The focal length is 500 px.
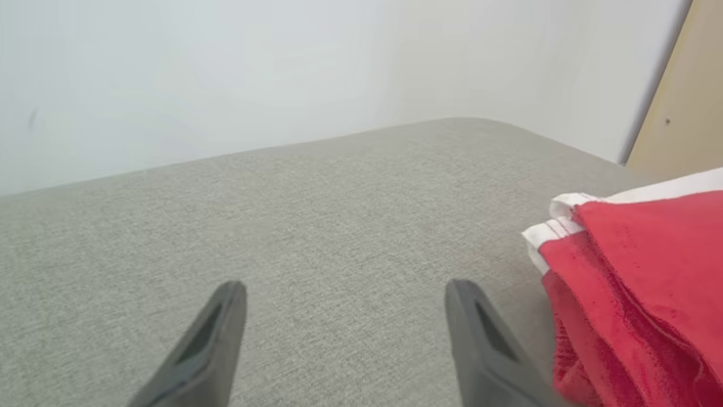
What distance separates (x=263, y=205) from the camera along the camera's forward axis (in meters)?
0.320

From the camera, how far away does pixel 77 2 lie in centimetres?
45.1

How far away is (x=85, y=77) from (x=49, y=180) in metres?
0.105

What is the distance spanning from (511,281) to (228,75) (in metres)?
0.412

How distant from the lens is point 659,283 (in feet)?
0.652

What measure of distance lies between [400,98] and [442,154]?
0.983 ft

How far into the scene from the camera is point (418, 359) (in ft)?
0.679

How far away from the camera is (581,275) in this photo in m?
0.207

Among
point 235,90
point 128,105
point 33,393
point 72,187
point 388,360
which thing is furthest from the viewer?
point 235,90

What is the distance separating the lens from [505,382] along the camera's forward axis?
79mm

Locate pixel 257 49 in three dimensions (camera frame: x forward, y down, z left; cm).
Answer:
(57.6, -16.9, 11.6)

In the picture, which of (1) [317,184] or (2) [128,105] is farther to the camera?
(2) [128,105]

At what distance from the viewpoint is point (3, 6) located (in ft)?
1.365

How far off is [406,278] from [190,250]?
0.378 ft

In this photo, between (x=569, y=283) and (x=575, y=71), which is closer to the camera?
(x=569, y=283)

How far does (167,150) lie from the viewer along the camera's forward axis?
1.789ft

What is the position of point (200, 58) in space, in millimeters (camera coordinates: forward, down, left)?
(539, -150, 168)

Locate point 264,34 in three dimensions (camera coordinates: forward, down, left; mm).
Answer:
(575, -184, 108)

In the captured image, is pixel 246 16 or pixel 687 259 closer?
pixel 687 259

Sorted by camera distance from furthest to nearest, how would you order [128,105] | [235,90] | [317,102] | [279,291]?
[317,102] → [235,90] → [128,105] → [279,291]

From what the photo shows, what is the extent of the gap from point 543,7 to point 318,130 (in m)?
0.434

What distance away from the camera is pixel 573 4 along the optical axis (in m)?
0.879

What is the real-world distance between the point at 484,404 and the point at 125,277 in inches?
7.83
